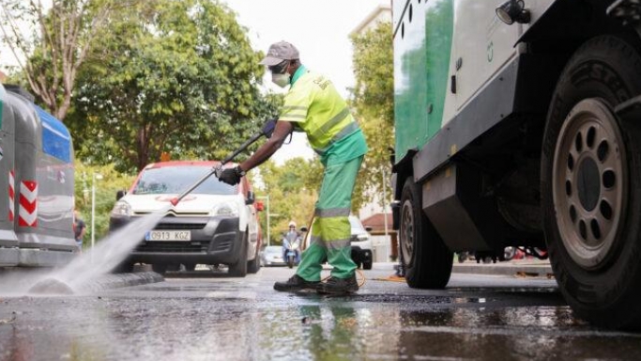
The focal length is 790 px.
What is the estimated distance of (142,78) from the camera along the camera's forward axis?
21371 mm

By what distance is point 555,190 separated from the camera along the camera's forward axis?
138 inches

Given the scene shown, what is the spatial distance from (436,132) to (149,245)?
6760mm

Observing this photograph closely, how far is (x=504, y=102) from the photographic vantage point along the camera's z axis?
383 cm

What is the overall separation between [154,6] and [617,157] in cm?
1862

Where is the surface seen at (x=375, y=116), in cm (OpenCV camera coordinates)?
(221, -257, 3163)

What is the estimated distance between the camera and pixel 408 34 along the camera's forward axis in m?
7.00

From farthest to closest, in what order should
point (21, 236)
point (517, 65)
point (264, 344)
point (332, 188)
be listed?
point (21, 236) > point (332, 188) > point (517, 65) > point (264, 344)

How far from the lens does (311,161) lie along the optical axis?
3722cm

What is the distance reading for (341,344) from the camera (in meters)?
2.78

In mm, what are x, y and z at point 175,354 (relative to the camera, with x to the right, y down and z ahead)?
(-462, 556, 2512)

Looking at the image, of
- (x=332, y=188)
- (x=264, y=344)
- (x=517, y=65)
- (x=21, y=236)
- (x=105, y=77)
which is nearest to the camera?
(x=264, y=344)

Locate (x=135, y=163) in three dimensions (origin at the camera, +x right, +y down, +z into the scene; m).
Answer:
(-5.54, -0.52, 23.54)

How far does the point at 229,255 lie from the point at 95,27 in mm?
9371

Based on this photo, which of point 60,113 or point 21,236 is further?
point 60,113

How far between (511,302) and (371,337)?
2.40 m

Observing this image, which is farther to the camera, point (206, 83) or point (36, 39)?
point (206, 83)

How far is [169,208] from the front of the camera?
10654 millimetres

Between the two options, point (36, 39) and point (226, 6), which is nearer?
point (36, 39)

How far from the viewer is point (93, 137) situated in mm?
22343

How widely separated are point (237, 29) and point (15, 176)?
1601cm

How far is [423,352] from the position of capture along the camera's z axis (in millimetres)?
2579

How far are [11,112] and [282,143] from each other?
379cm
